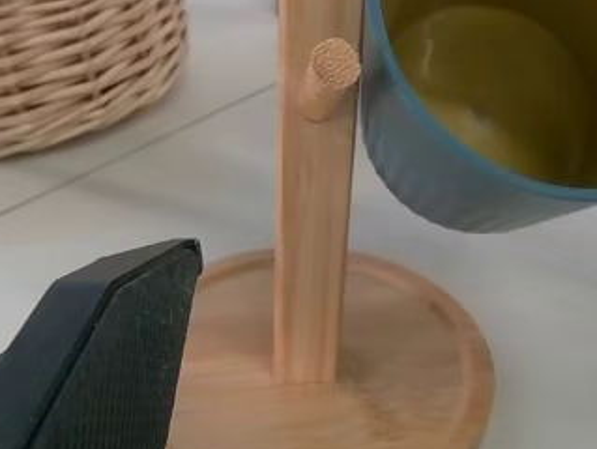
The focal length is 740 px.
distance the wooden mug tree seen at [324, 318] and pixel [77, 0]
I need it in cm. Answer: 21.0
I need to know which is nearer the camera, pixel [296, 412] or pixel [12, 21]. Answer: pixel [296, 412]
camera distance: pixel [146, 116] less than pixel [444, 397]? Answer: No.
